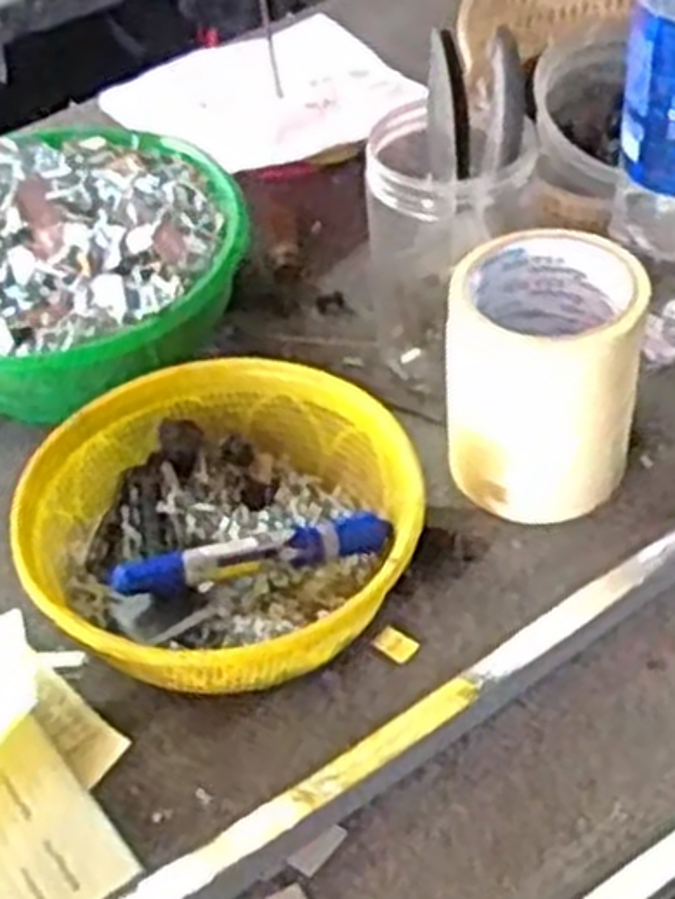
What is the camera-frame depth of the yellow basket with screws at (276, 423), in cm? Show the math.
Opposite edges: (7, 526), (424, 526)
Real size across the line of sight ≈ 20.4 cm
Size in pixels = 424 - 7 = 417 px
Focal length ≈ 1290 px
Depth = focal length · real size / size in pixels = 1290 · 20.4 / 417 = 63.1 cm
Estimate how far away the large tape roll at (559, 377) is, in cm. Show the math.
Opposite edges: (547, 230), (547, 526)
Real size across the line of sight ≈ 15.0 cm
Size in pixels = 526 - 230 = 296 px
Depth = focal length · real size / size in pixels = 1290 · 15.0 / 296 = 65.4 cm
